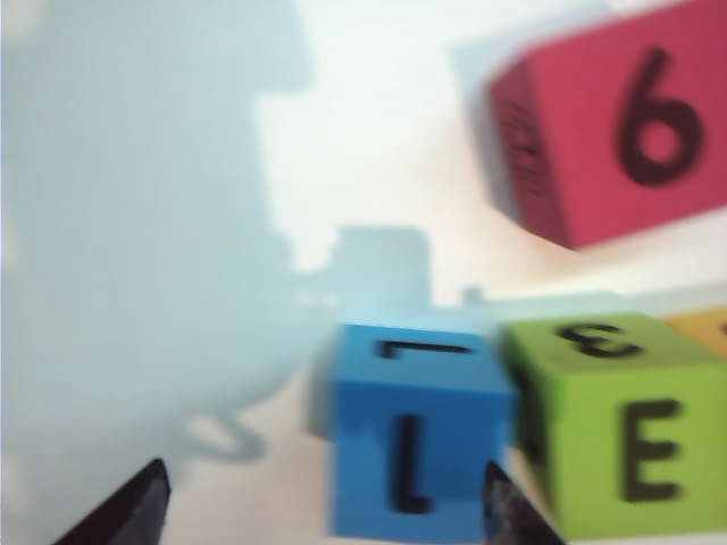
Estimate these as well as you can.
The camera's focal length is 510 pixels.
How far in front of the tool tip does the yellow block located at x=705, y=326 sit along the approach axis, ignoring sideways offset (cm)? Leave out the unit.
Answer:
7.9
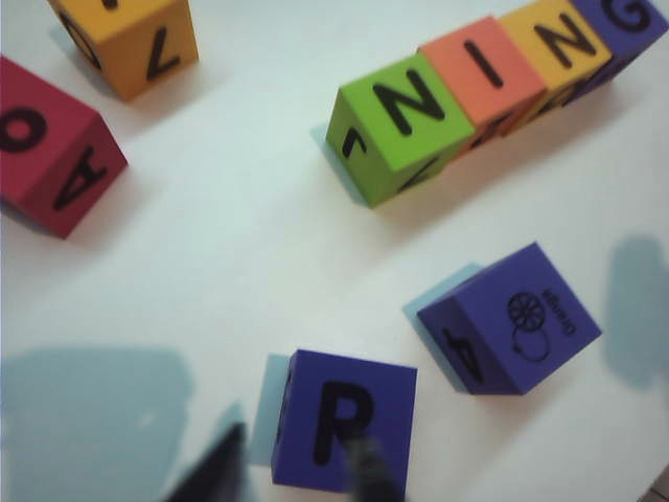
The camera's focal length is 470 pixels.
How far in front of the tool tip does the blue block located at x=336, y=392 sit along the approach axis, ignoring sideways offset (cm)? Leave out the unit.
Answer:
7.3
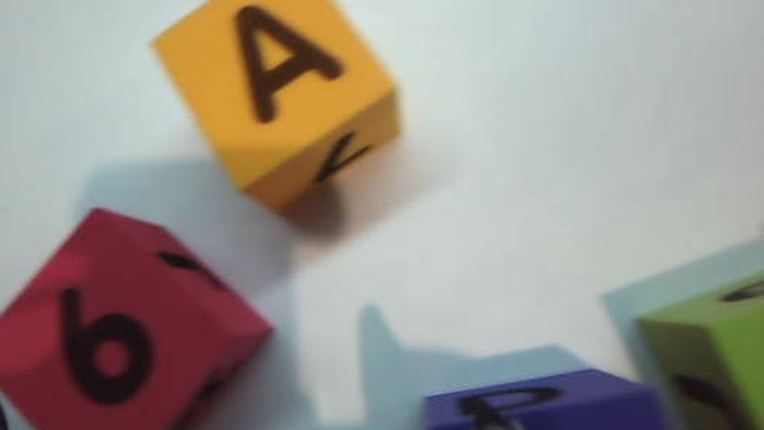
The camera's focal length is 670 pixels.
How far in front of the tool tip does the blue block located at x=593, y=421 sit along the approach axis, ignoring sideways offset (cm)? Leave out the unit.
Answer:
3.7
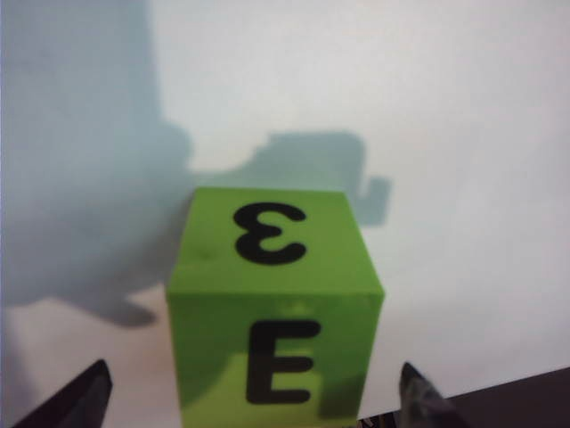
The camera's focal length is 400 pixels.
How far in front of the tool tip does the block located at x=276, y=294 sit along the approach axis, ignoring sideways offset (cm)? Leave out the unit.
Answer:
0.7
